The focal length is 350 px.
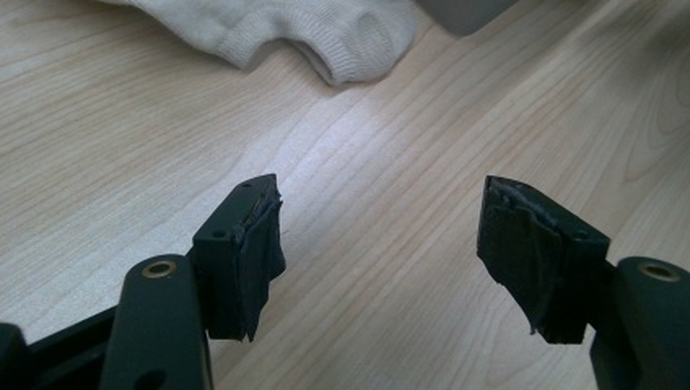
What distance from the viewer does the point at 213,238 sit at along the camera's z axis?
7.0cm

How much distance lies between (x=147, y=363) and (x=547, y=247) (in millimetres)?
75

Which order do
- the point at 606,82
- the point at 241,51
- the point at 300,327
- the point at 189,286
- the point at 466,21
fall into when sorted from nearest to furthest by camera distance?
the point at 189,286
the point at 300,327
the point at 241,51
the point at 466,21
the point at 606,82

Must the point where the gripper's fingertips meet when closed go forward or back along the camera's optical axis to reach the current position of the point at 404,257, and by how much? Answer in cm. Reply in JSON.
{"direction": "forward", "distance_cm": 2.7}

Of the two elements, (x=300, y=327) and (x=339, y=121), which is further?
(x=339, y=121)

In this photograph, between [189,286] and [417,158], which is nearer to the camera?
[189,286]

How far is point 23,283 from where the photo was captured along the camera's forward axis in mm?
110

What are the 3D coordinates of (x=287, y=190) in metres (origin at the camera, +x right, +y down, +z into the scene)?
(-0.022, -0.001, 0.138)

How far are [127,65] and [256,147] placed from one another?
62 millimetres

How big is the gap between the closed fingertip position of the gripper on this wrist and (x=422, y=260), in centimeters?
4.0

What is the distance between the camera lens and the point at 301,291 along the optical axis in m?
0.13

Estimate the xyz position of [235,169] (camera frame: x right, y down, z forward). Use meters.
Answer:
(-0.042, -0.009, 0.136)

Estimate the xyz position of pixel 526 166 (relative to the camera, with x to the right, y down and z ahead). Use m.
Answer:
(0.087, -0.013, 0.166)

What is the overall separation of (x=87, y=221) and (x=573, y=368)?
7.50 inches

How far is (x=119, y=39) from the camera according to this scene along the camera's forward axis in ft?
0.47

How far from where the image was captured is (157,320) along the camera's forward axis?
57 millimetres

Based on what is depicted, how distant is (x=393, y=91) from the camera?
0.16 m

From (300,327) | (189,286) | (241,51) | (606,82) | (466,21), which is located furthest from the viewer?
(606,82)

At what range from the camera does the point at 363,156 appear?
0.492 ft

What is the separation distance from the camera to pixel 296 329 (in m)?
0.12

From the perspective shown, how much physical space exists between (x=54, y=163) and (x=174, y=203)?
0.04 meters

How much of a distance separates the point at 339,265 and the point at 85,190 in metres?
0.09

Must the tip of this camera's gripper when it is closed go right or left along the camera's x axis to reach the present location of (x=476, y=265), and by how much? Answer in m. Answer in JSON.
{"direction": "right", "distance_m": 0.044}

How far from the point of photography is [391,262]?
137 mm

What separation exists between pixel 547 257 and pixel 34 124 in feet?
0.55

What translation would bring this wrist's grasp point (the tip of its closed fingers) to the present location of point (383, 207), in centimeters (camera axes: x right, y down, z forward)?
(0.6, -0.1, 3.2)

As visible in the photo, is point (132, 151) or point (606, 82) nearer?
point (132, 151)
